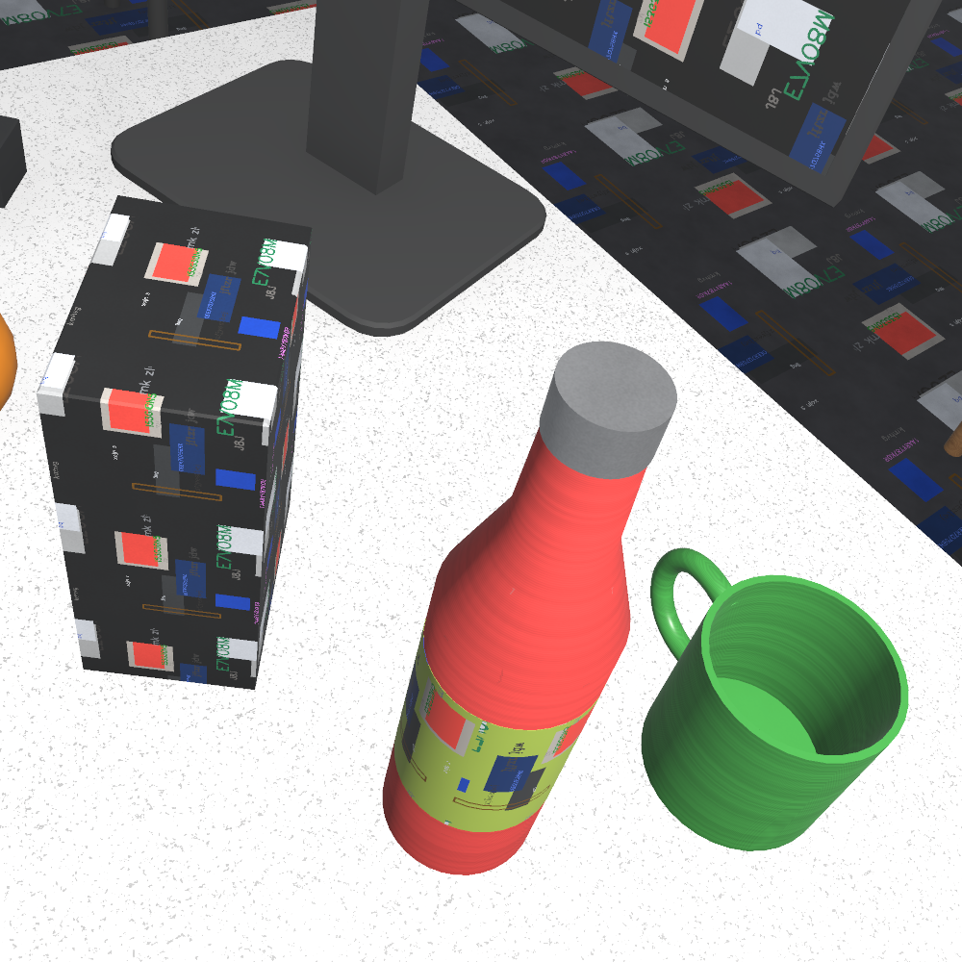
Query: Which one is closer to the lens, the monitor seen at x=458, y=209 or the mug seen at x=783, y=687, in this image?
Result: the mug
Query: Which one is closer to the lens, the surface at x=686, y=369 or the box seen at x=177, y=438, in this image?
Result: the box seen at x=177, y=438
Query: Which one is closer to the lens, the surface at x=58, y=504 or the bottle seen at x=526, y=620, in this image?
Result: the bottle seen at x=526, y=620
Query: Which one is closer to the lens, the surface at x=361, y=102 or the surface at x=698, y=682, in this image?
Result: the surface at x=698, y=682
